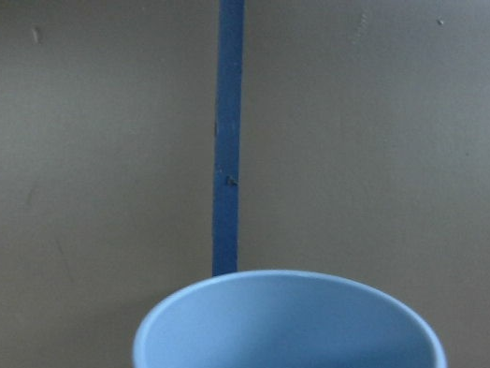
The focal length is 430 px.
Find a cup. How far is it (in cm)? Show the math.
Pixel: (263, 360)
Endpoints: (134, 360), (445, 360)
Size in pixels = 445 - 134 = 311 px
Real size: about 10.1 cm
Distance from the camera = focal length * real size / size in pixels = 430 * 10.1 / 311 = 14.0 cm
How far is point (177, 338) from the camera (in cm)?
14.1
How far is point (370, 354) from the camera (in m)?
0.142
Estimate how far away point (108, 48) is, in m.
0.171
